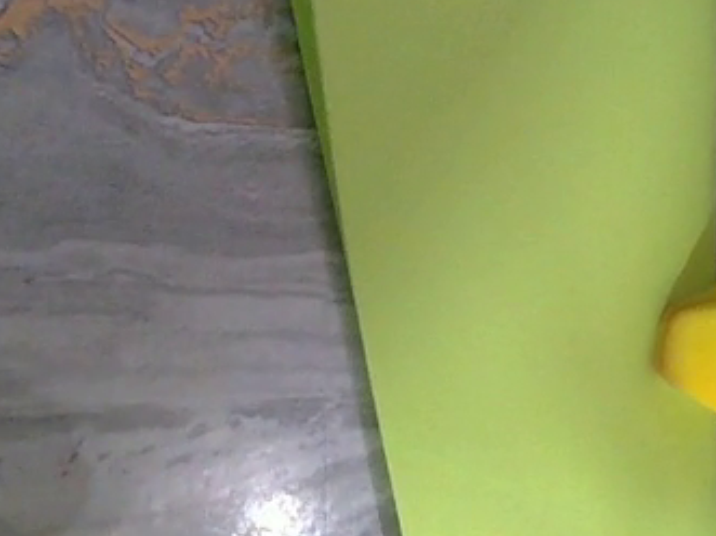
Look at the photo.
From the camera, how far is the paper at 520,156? 5.4 inches.
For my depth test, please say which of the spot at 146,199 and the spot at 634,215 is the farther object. The spot at 634,215.
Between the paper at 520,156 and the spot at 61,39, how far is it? 2.8 inches.
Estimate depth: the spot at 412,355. 5.1 inches.
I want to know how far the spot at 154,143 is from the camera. 4.0 inches.
